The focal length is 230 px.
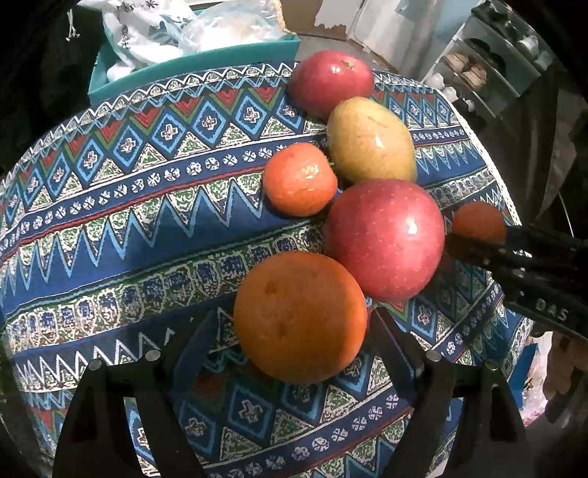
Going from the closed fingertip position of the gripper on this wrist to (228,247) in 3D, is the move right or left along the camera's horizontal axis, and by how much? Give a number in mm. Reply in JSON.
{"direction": "left", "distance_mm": 40}

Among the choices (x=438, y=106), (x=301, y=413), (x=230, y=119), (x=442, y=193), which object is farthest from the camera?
(x=438, y=106)

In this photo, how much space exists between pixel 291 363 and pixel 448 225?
201 mm

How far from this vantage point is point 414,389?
0.194 ft

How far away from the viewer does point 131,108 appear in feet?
0.421

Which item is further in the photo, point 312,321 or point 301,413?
point 301,413

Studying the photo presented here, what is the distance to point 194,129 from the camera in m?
0.149

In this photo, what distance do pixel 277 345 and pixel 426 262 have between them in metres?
0.080

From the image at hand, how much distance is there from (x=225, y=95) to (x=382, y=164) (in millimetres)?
142

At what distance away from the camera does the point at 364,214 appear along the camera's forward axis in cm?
10.0

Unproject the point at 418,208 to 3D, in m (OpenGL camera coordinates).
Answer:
(0.061, 0.019, -0.095)

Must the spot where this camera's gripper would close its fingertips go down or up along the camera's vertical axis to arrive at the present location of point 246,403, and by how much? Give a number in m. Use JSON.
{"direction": "down", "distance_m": 0.057}

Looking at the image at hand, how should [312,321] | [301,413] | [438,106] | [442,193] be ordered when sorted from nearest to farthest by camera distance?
[312,321], [301,413], [442,193], [438,106]

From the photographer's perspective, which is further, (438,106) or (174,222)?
(438,106)

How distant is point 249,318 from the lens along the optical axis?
87 millimetres

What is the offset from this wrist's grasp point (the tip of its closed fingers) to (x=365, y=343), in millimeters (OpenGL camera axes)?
(49, -29, -5)

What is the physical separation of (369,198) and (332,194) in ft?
0.115

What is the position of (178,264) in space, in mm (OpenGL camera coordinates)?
(-69, -10, -125)

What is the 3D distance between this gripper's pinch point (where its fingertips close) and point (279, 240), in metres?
0.044

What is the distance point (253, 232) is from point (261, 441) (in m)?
0.135

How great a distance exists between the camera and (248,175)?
15.5cm

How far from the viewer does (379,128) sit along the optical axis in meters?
0.123

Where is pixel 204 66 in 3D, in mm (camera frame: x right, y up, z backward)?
(-128, 266, -230)

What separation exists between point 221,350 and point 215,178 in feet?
0.373

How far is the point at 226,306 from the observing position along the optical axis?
0.125m

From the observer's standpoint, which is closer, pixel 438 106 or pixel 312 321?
pixel 312 321

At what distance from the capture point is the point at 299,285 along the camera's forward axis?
8.6 cm
